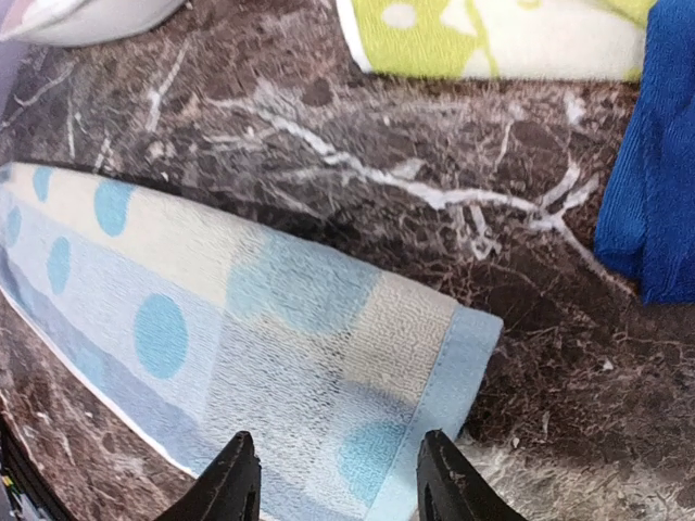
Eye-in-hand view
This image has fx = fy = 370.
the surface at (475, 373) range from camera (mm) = 109
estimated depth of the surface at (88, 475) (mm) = 216
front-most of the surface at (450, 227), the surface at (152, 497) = surface at (450, 227)
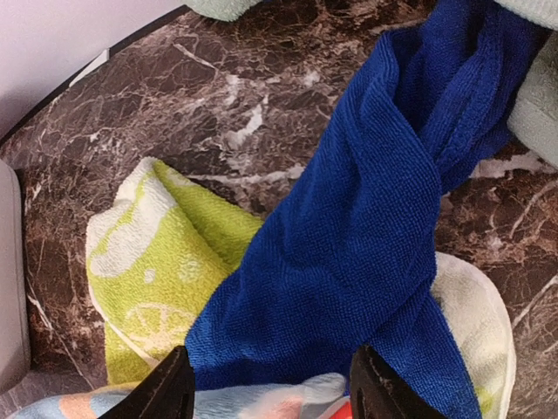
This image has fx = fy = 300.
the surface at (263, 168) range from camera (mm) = 143
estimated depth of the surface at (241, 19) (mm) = 155
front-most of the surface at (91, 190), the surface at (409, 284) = surface at (409, 284)
